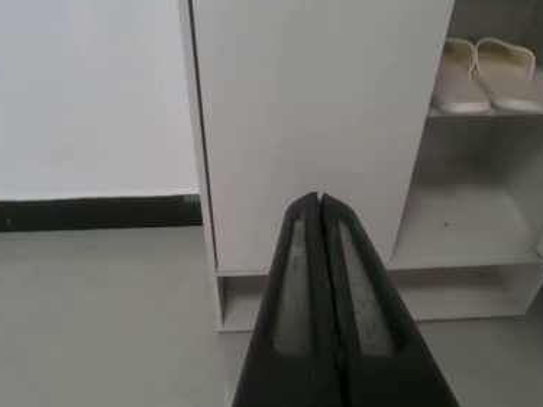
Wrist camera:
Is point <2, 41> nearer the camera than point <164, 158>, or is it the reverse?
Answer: Between point <2, 41> and point <164, 158>, the lens is nearest to point <2, 41>.
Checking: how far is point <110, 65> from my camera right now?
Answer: Along the camera's viewing axis, point <110, 65> is 72.6cm out.
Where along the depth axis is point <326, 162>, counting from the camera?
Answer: Point <326, 162> lies at roughly 52.8cm from the camera.
